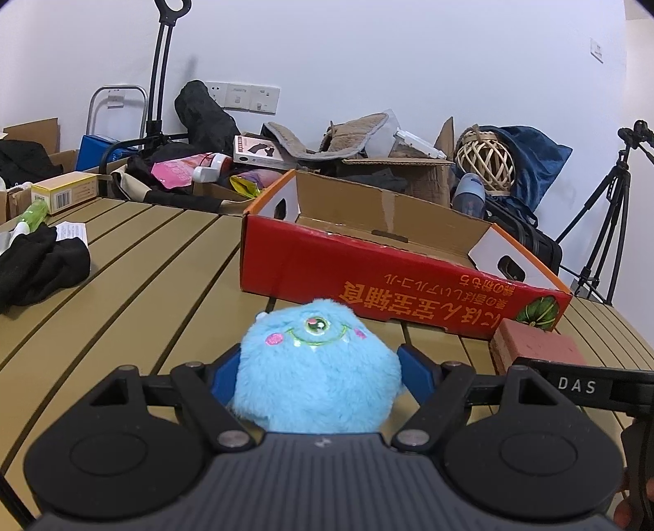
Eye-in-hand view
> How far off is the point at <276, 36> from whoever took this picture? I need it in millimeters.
774 mm
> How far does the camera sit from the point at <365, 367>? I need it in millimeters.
132 mm
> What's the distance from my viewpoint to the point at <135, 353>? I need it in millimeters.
175 mm
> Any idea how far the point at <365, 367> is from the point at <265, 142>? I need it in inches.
24 in
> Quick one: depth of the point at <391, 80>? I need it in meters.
0.83 m
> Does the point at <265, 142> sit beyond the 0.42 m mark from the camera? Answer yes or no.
yes
